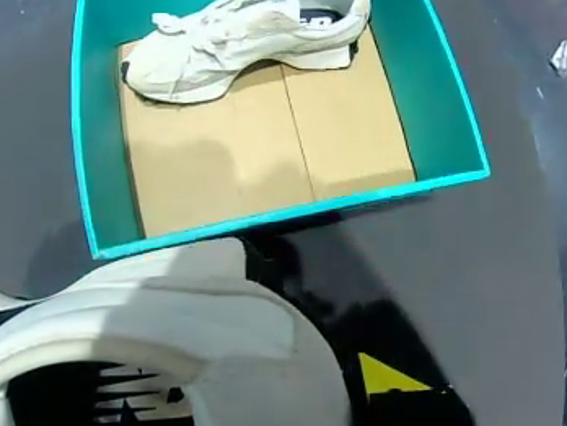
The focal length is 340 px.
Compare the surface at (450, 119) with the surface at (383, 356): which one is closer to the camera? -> surface at (450, 119)
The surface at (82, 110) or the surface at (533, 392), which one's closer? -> surface at (82, 110)
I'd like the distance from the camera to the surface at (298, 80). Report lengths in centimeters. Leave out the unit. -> 42
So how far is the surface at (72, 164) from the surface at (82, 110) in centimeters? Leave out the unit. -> 15
